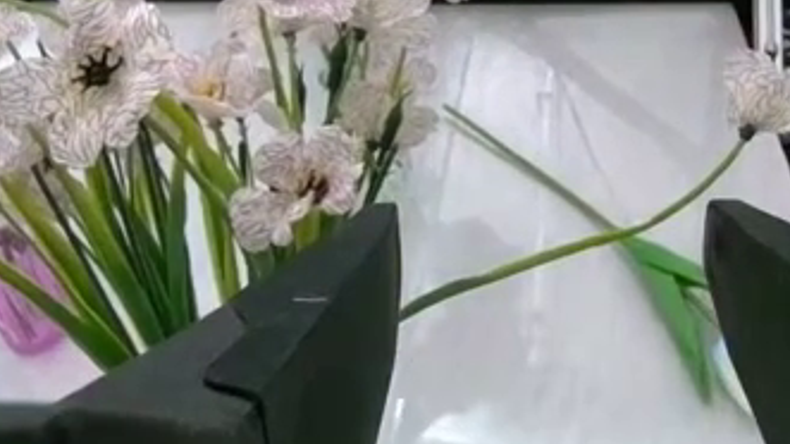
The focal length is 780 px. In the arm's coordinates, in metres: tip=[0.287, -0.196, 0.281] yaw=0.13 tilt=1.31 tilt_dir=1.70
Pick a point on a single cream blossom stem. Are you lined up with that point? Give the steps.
Single cream blossom stem: at (664, 213)
Spot straight below the gripper: below the image
Gap right in the image ≈ 0.109 m
Gap up in the image ≈ 0.283 m
Image right, in the arm's axes = (cos(yaw), sin(yaw)) = (cos(0.13), sin(0.13)) = (0.992, 0.130)
Image up, in the arm's axes = (-sin(yaw), cos(yaw)) = (-0.130, 0.992)
Move = gap right × image right + gap up × image up = 0.109 × (0.992, 0.130) + 0.283 × (-0.130, 0.992) = (0.071, 0.295) m
Goal = tip + move = (0.287, -0.196) + (0.071, 0.295) = (0.358, 0.099) m
Length of the move = √(0.071² + 0.295²) = 0.303 m
Lined up (within 0.02 m)? 0.303 ≥ 0.02, so no
